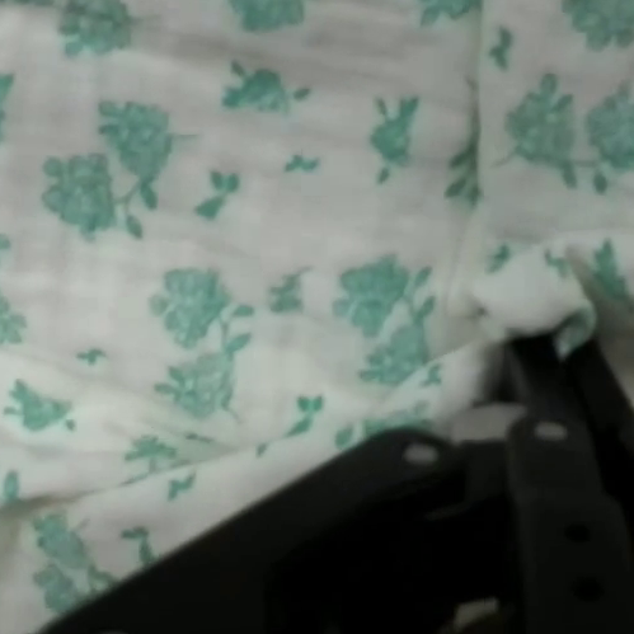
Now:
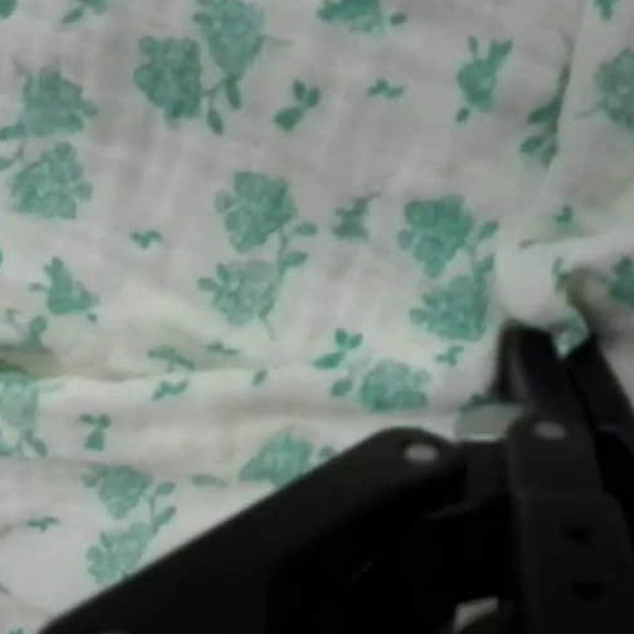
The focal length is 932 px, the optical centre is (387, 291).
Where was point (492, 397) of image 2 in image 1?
moved
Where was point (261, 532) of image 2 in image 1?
on the gripper
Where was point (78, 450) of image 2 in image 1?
out of view
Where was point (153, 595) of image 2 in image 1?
on the gripper
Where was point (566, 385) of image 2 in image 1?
on the gripper
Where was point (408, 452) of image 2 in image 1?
on the gripper
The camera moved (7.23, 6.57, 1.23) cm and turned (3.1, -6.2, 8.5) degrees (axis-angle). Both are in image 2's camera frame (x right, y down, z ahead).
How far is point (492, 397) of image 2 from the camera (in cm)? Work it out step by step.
Match in image 1: it moved, so can't triangulate
Estimated depth ≈ 16.1 cm
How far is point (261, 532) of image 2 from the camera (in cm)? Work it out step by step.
Match in image 1: it moves with the camera, so can't triangulate
Estimated depth ≈ 10.4 cm
